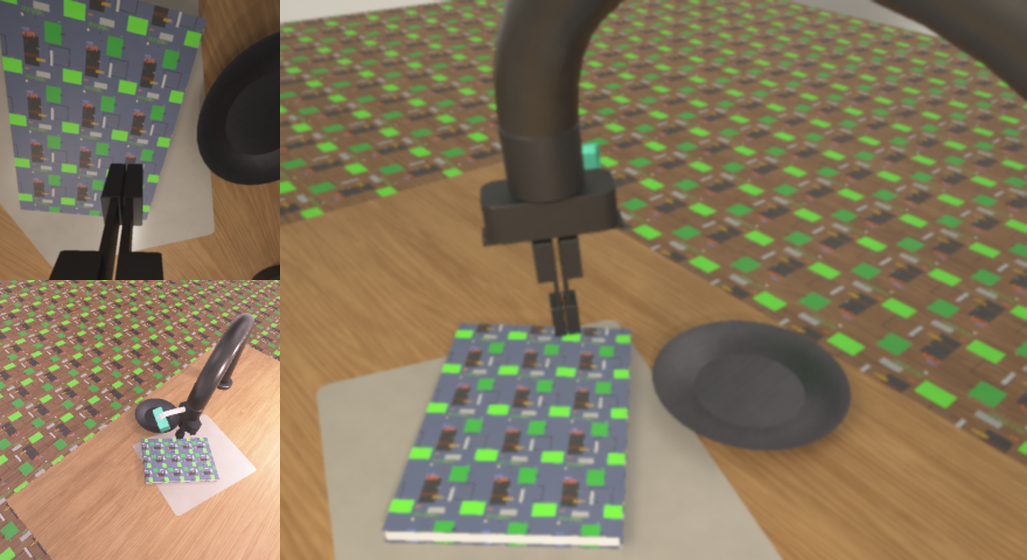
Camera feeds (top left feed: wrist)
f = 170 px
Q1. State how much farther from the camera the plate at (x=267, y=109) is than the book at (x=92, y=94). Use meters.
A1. 0.028 m

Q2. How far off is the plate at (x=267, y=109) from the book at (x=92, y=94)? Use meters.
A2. 0.192 m

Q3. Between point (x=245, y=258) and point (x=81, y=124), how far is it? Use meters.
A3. 0.380 m

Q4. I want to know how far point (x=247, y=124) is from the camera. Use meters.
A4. 0.202 m

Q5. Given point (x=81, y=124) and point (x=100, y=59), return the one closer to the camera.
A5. Point (x=100, y=59)

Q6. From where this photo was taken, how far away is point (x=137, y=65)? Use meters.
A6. 0.159 m

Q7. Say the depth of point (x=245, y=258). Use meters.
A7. 0.327 m

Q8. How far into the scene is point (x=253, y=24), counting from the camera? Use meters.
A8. 0.162 m

